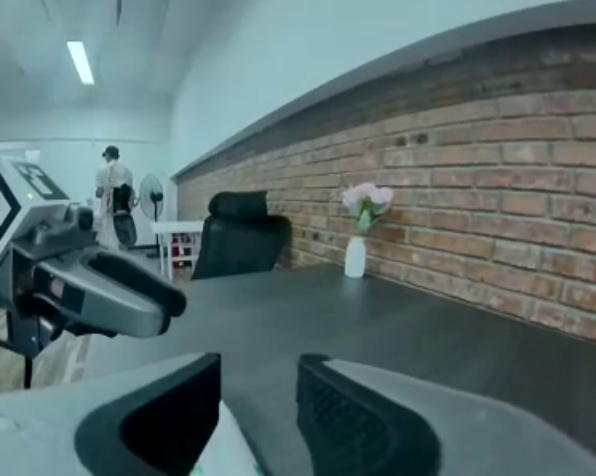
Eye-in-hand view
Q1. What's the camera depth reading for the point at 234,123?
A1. 1483 mm

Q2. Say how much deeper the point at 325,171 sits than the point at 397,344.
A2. 627 mm

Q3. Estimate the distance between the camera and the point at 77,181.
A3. 3078 mm

